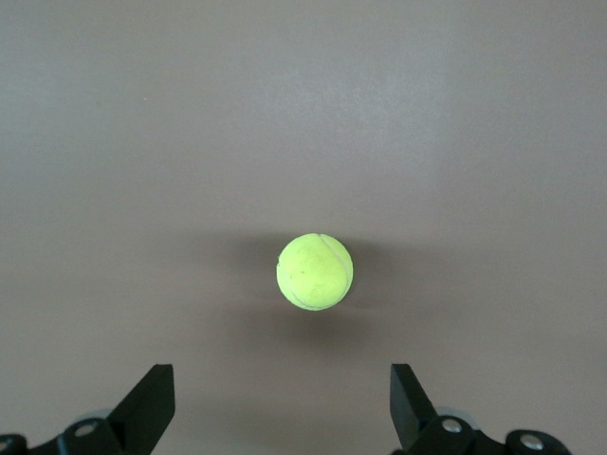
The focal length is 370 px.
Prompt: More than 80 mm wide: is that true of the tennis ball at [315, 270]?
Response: No

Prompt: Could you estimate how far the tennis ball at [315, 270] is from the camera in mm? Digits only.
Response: 297

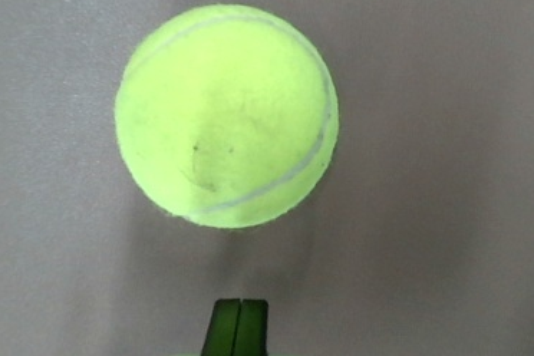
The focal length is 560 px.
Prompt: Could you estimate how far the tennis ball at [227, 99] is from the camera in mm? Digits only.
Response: 146

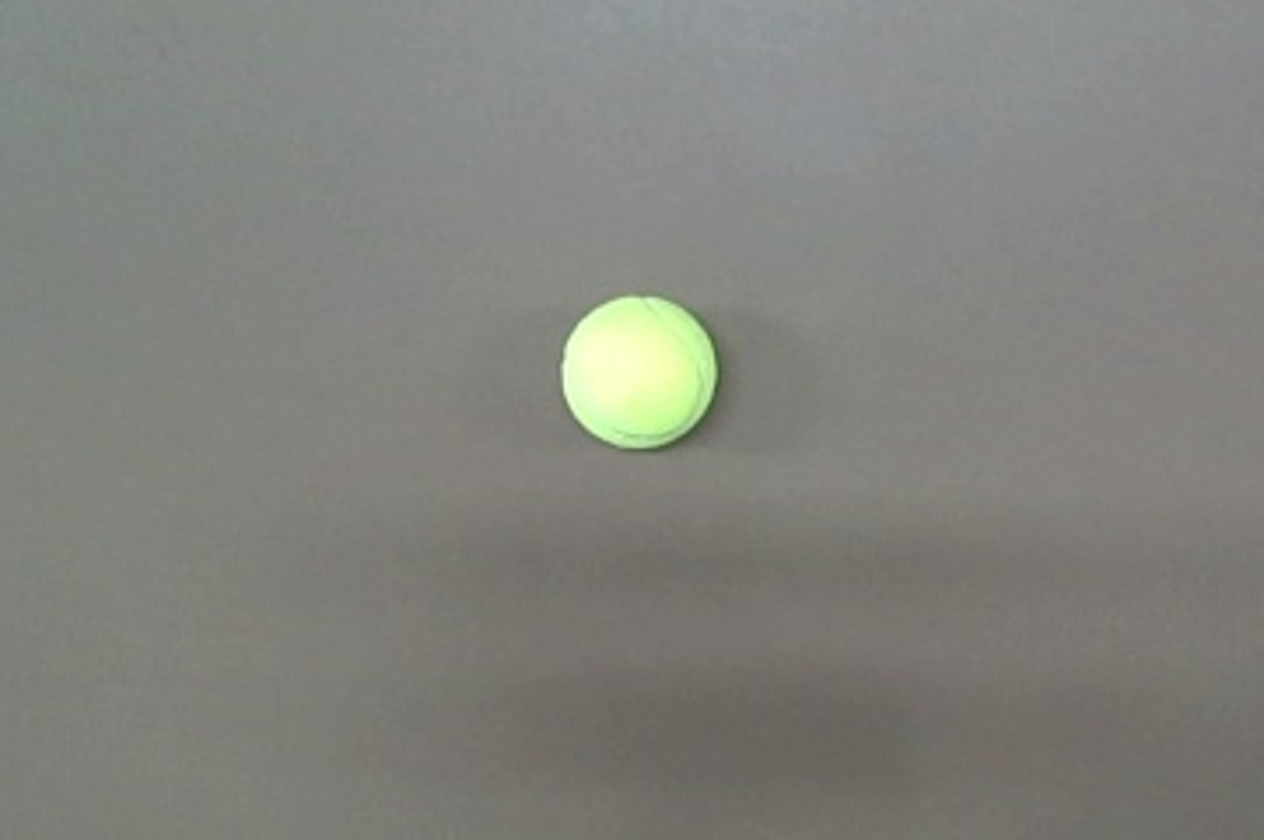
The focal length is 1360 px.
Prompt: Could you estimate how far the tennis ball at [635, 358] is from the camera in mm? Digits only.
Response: 570

